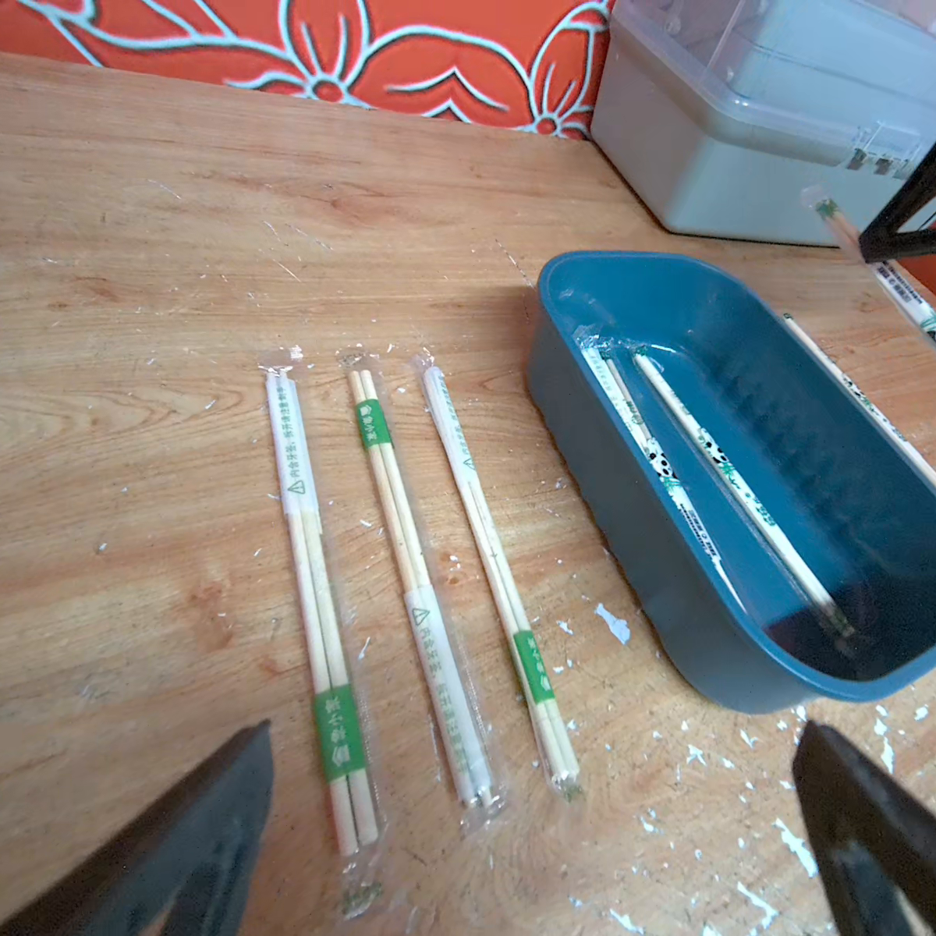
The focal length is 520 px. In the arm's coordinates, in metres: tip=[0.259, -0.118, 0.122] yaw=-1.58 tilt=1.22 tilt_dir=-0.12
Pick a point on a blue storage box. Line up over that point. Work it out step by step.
Blue storage box: pixel (882, 537)
Where the gripper would land: (434, 843)
Offset right in the image ≈ 0.221 m
Offset up in the image ≈ 0.131 m
Image right, in the arm's axes = (cos(yaw), sin(yaw)) = (cos(-1.58), sin(-1.58)) = (-0.009, -1.000)
Image up, in the arm's axes = (-sin(yaw), cos(yaw)) = (1.000, -0.009)
Move = offset right × image right + offset up × image up = 0.221 × (-0.009, -1.000) + 0.131 × (1.000, -0.009) = (0.129, -0.222) m
Goal = tip + move = (0.259, -0.118) + (0.129, -0.222) = (0.388, -0.340) m
Length of the move = √(0.129² + (-0.222)²) = 0.257 m
Lined up before moving (within 0.02 m)? 0.257 ≥ 0.02, so no
